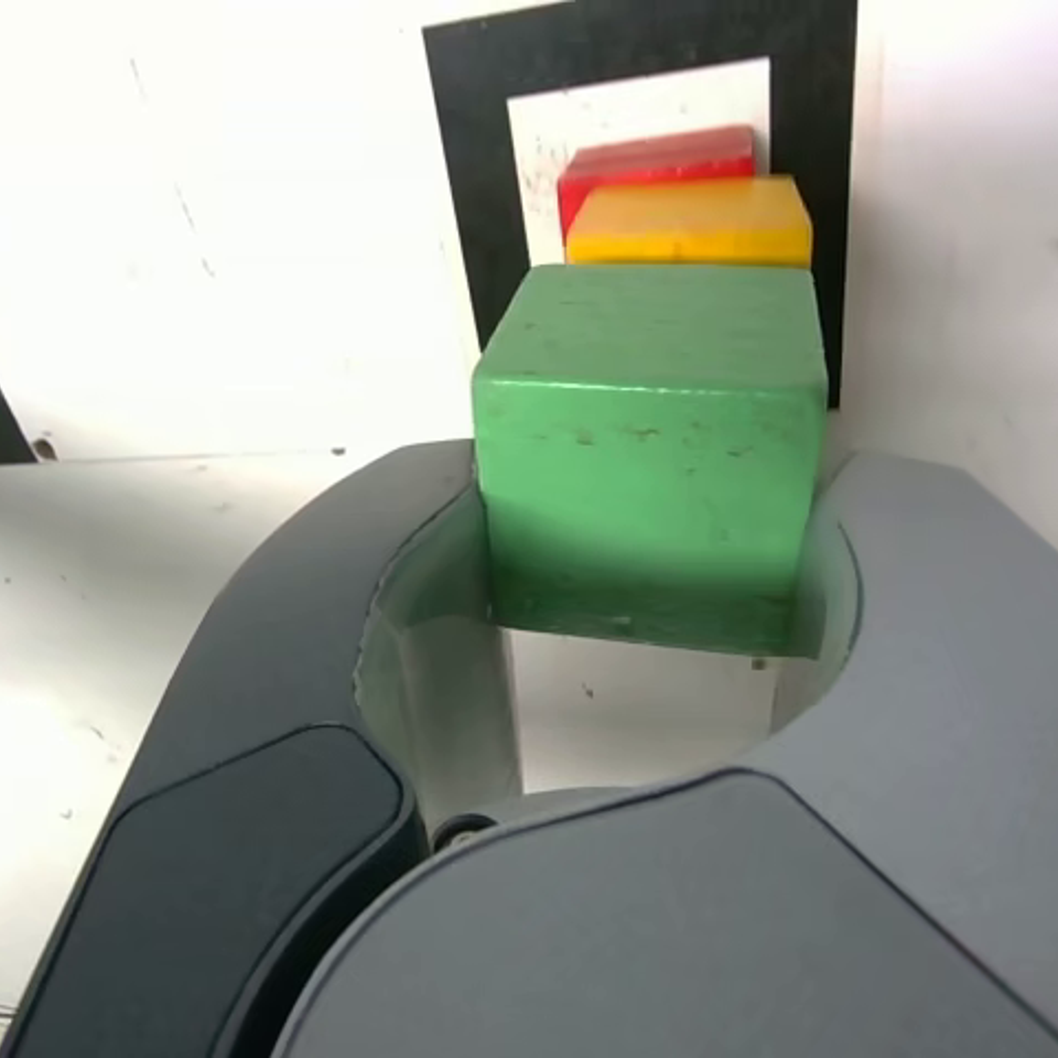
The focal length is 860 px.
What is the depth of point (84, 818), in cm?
42.9
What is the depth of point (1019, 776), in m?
0.062
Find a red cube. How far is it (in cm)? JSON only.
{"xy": [657, 162], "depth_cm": 18.2}
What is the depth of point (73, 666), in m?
0.364
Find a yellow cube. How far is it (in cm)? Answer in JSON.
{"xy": [693, 221], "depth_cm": 14.9}
